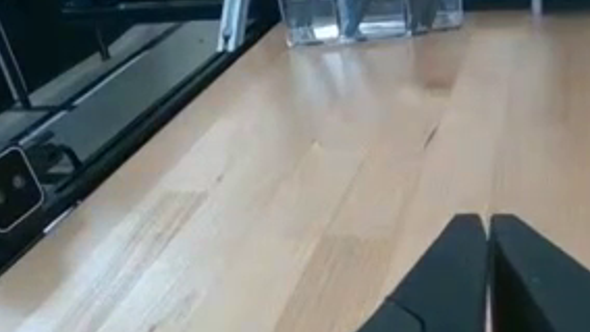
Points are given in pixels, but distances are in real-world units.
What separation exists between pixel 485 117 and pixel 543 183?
0.338 feet

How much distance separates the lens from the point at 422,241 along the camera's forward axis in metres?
0.379

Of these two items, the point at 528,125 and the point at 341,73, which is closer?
the point at 528,125

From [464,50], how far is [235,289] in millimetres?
357

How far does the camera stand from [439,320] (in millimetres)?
69

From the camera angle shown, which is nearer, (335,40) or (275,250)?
(275,250)

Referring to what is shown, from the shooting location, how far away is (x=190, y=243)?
1.394 ft

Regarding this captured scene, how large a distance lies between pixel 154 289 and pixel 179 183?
115 millimetres

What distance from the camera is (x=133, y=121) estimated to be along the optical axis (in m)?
0.596

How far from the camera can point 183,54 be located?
29.99 inches

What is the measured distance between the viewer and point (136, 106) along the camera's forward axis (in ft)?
2.107

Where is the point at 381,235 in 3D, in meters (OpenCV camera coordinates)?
(0.052, 0.041, 0.393)

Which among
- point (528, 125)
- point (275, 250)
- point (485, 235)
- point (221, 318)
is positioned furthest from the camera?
point (528, 125)

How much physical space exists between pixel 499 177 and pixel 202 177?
0.210 m

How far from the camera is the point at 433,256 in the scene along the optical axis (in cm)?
8.7

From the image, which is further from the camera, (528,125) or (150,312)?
(528,125)

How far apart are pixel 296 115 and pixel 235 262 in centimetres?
19.2

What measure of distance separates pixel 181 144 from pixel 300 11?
0.720ft

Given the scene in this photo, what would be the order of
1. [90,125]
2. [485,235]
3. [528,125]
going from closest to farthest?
1. [485,235]
2. [528,125]
3. [90,125]

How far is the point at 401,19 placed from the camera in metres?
0.671

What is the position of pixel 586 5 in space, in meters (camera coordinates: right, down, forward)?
(0.312, -0.173, 0.673)

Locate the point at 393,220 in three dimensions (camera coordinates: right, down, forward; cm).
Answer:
(6.0, 3.3, 40.3)

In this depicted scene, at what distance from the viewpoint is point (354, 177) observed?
0.456 m
